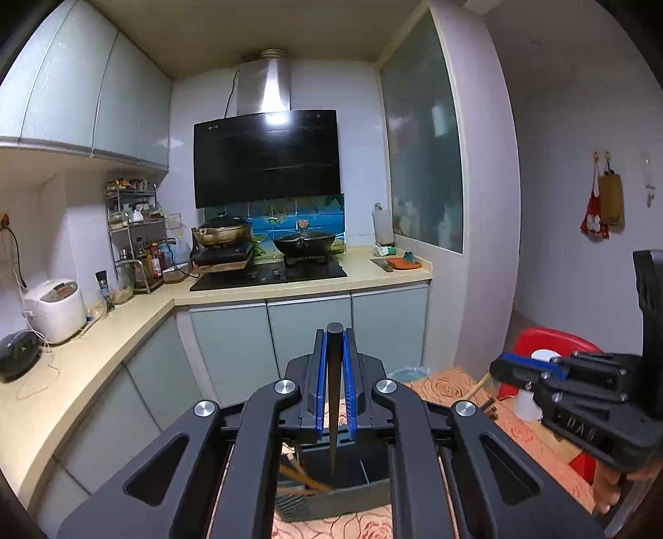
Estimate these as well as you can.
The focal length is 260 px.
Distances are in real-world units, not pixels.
Q: How far are the spot at [273, 85] and the spot at [315, 205] from each other? No need to be exact.
A: 0.8 m
Q: Which is closest to the camera between the spot at [255, 270] and the spot at [418, 142]?
A: The spot at [418, 142]
Q: How far does the spot at [315, 205] lie from the point of view of this shot? No need to be exact.
A: 1.5 m
Q: i need the depth for the spot at [273, 85]
No need to be exact.
A: 1.2 m
Q: Does the gap between the lens and the spot at [176, 252] exceed 3.3 m? Reply YES or NO.
A: NO
Q: What is the distance between the camera and the spot at [169, 314]? No need to be exact.
A: 0.9 m
